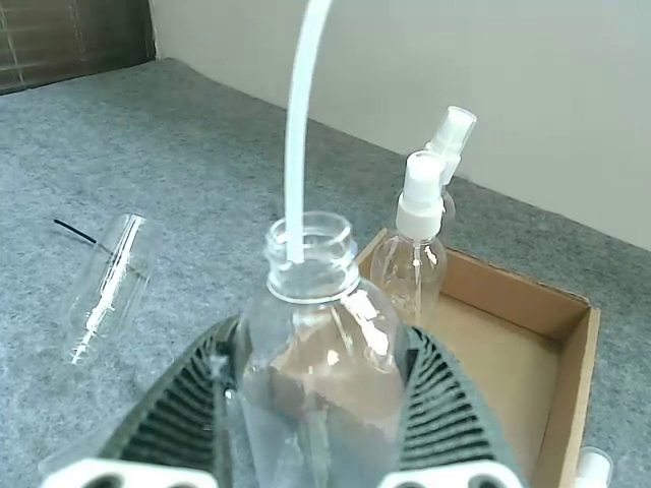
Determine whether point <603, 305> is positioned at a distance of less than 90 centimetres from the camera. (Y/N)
Y

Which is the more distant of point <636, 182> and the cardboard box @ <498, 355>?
Point <636, 182>

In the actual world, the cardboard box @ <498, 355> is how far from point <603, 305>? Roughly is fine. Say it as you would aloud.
Eleven centimetres

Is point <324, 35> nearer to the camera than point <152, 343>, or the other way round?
Point <152, 343>

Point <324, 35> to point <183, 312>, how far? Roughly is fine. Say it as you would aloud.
Thirty-six centimetres

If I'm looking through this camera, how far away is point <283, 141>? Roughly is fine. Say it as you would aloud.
Fifty-three centimetres

